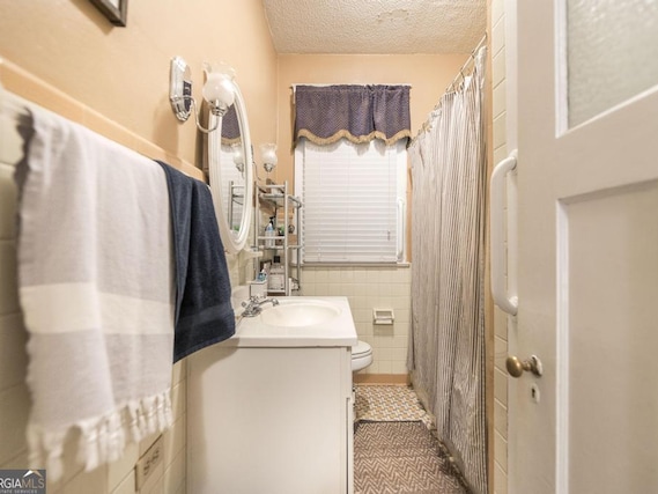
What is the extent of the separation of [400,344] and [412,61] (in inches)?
91.7

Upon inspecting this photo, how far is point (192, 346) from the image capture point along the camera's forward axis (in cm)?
66

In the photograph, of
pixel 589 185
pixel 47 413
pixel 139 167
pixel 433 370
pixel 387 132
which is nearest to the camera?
pixel 47 413

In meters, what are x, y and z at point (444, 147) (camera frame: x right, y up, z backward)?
(0.63, 0.54, -1.42)

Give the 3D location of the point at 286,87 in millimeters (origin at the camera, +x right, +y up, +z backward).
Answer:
(-348, 1326, -2260)

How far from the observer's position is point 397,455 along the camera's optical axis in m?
1.43

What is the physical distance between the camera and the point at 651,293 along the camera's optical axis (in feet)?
1.10

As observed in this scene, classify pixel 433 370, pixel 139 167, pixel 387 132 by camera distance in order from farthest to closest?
pixel 387 132 → pixel 433 370 → pixel 139 167

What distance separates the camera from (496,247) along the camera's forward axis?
67 cm

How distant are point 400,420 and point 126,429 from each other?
1689mm

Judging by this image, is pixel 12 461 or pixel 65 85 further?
pixel 65 85

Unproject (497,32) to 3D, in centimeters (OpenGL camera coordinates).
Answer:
(54, 69, -84)

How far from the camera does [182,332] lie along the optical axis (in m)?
0.64

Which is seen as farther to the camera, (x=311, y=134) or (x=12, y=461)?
(x=311, y=134)

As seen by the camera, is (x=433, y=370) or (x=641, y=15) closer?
(x=641, y=15)

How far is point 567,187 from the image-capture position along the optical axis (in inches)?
18.1

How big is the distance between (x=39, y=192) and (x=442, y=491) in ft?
5.64

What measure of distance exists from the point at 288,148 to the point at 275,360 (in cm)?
184

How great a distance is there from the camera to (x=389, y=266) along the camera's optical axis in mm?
2201

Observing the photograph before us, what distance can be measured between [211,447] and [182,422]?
0.40ft

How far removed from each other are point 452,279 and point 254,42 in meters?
1.77

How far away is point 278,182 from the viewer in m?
2.22

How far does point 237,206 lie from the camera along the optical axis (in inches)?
46.4
